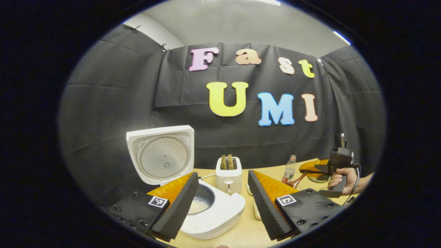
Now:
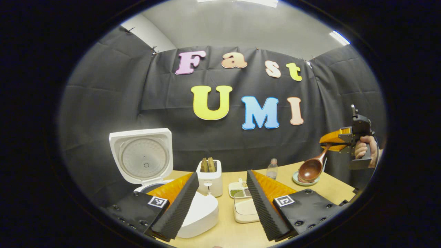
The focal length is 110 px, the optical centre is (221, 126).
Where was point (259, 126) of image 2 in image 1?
[276, 122]
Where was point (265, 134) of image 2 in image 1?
[281, 131]
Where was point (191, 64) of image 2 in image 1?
[205, 60]
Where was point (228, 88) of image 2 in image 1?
[244, 84]
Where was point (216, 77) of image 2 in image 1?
[231, 74]
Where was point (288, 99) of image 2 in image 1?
[302, 95]
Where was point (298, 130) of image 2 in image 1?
[312, 127]
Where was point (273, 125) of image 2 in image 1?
[288, 122]
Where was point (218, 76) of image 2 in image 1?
[233, 73]
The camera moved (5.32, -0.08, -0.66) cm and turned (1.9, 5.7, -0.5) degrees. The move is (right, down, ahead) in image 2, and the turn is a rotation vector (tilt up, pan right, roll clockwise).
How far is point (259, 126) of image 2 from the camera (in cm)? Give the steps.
Match in image 1: (276, 122)
Lens distortion: too large to triangulate
Depth ≈ 95.8 cm
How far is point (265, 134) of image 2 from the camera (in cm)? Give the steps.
Match in image 1: (281, 131)
Lens distortion: too large to triangulate
Depth ≈ 96.3 cm
